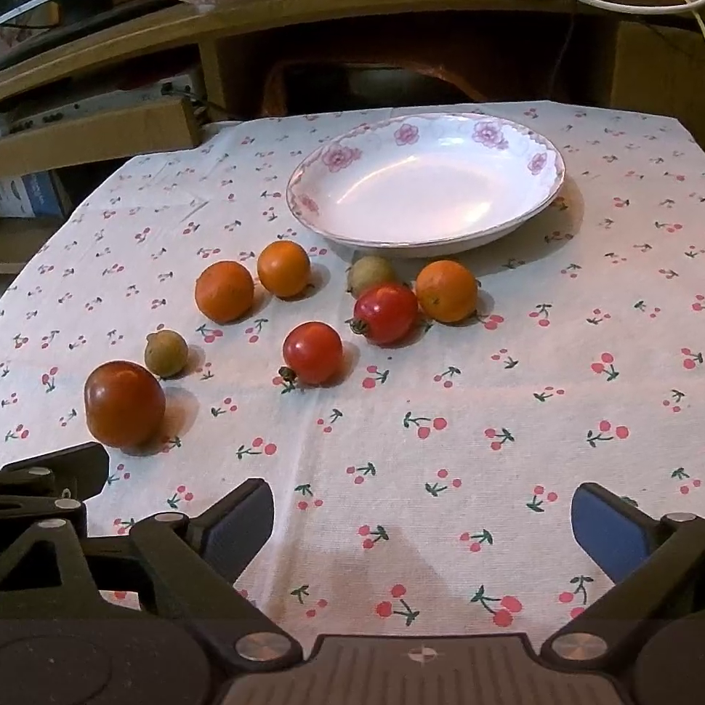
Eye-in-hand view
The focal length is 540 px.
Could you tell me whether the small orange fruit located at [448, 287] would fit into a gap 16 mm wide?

nope

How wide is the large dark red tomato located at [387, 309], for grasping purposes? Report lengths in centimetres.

3.2 cm

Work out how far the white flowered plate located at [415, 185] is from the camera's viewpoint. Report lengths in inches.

14.7 in

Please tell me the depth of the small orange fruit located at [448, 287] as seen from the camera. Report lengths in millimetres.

269 mm

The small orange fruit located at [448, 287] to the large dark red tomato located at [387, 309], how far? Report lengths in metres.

0.033 m

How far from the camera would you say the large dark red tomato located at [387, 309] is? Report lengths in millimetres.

266 mm

